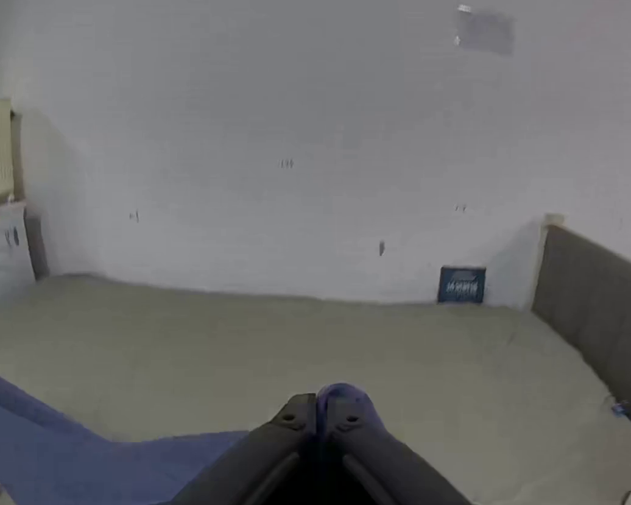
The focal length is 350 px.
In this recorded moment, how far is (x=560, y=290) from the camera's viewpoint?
0.90 metres

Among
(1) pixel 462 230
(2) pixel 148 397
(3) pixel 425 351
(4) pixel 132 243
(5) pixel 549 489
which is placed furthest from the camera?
(4) pixel 132 243

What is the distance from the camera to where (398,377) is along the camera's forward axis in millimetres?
771

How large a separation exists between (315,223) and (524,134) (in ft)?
2.65

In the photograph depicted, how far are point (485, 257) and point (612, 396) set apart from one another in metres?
0.69

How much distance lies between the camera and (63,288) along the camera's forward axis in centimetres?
119.0

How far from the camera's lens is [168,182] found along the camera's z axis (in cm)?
122.4

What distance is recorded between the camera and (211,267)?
1291mm

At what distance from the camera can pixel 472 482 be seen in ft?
1.51

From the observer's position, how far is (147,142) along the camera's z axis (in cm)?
119.1

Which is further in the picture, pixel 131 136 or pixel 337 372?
pixel 131 136

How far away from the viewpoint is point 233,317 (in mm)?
1074

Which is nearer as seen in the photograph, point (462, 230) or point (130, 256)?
point (462, 230)

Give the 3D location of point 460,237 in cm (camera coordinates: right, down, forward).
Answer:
(51.0, -5.3, 114.7)

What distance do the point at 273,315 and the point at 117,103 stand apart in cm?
103.2

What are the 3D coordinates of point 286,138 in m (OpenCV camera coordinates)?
(-0.099, -0.385, 1.129)

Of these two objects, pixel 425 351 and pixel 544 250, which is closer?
pixel 425 351

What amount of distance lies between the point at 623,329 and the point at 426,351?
518mm

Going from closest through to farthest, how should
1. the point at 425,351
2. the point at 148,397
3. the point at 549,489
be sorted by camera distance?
the point at 549,489 < the point at 148,397 < the point at 425,351

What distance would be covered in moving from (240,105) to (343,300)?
0.78 metres

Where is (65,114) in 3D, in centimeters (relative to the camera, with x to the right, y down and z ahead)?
(-111.0, -60.1, 119.6)

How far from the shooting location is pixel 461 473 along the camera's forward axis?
1.593 ft

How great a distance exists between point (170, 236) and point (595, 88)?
1.74m
